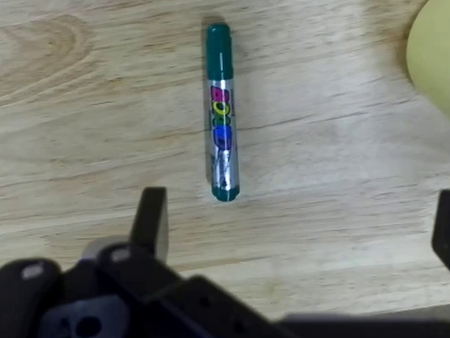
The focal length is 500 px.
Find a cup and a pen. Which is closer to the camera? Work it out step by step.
Cup: pixel (442, 43), depth ≈ 26.1 cm
Pen: pixel (222, 117), depth ≈ 32.0 cm
Depths: 26.1 < 32.0
Answer: cup
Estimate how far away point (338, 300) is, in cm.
39.7
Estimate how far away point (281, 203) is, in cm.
36.3
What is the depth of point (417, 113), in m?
0.34
